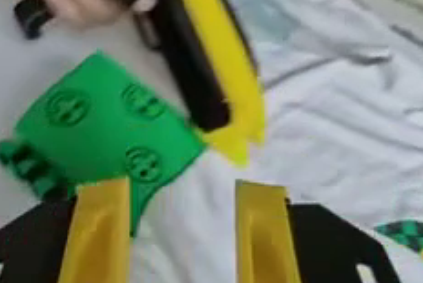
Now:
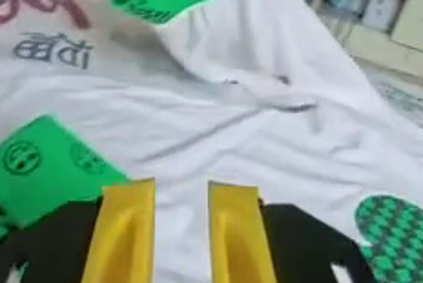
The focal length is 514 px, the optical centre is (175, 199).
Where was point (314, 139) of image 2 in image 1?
[387, 97]
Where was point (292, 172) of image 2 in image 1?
[363, 133]
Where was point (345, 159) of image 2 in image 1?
[418, 123]
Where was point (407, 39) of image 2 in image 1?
out of view
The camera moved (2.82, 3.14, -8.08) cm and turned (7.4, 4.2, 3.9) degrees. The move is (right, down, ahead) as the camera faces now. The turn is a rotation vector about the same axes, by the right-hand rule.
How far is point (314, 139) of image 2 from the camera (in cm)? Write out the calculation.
Same point in image 1: (387, 97)
Lens distortion: too large to triangulate
Depth: about 105.1 cm
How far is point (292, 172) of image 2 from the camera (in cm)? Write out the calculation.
Same point in image 1: (363, 133)
Lens distortion: too large to triangulate
Depth: about 92.1 cm
